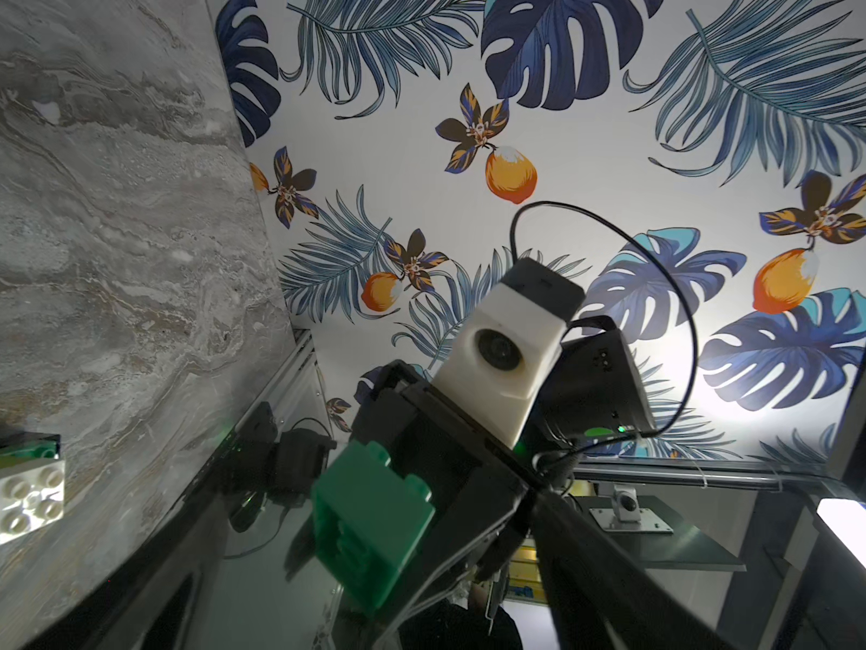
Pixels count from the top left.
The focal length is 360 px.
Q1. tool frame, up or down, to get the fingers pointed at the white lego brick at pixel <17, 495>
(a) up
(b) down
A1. (b)

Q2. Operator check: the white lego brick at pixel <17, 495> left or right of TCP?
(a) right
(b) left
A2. (b)

